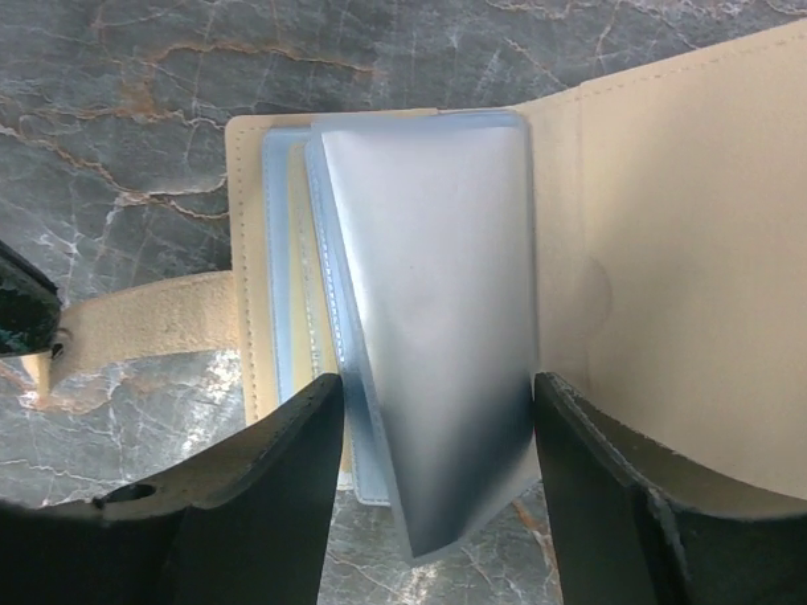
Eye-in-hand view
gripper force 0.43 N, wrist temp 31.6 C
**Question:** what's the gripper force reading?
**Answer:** The gripper force reads 0.43 N.

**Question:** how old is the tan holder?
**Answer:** Can't tell its age from a photo.

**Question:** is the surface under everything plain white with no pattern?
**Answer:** no, it's grey with veins

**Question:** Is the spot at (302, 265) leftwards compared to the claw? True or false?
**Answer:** true

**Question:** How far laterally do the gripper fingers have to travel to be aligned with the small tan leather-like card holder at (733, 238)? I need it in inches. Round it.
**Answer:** right by 3

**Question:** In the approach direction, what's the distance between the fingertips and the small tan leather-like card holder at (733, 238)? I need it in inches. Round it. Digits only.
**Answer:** 1

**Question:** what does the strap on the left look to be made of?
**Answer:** suede or leather-like material

